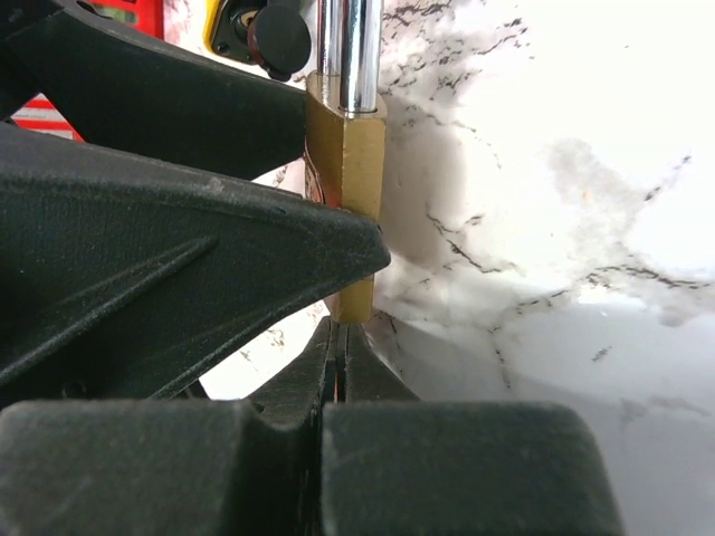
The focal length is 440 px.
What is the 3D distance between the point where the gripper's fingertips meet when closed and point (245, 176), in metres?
0.062

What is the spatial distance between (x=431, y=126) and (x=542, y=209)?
0.135 feet

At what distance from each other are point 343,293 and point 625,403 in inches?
2.47

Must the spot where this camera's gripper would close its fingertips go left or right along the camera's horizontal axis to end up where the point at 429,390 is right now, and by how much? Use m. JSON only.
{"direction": "right", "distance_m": 0.027}

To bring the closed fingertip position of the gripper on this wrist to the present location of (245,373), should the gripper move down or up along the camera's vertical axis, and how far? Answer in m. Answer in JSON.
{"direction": "down", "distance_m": 0.044}

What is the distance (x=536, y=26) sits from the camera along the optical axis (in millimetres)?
92

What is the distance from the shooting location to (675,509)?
0.261 feet

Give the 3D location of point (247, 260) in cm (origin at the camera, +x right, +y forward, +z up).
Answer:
(-2.3, 8.8, 0.2)

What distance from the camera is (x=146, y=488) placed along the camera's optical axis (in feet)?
0.099

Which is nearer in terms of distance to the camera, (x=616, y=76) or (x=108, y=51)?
(x=616, y=76)

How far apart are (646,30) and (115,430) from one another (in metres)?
0.097

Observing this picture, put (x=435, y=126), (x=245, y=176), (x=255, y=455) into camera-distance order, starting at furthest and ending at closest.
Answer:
(x=245, y=176) → (x=435, y=126) → (x=255, y=455)

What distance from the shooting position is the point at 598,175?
85 millimetres

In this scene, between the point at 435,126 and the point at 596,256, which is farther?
the point at 435,126

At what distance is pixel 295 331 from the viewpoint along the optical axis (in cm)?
20.5

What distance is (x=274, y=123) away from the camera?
0.471 feet

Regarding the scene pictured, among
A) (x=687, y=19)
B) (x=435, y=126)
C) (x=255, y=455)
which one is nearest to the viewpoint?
(x=255, y=455)

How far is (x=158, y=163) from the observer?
0.078 metres

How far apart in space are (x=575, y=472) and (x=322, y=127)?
8.8 centimetres

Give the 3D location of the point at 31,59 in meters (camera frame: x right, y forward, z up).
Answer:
(-0.092, 0.121, 0.059)

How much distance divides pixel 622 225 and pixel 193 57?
0.126 m

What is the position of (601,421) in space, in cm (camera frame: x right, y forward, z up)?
(5.0, 8.9, -3.1)

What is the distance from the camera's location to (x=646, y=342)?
8.1cm

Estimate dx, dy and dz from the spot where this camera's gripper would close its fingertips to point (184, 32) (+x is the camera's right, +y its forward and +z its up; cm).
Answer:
(-11.7, 15.6, 18.6)

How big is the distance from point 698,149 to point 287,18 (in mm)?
131

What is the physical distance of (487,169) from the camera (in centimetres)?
10.6

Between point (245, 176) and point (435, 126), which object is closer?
point (435, 126)
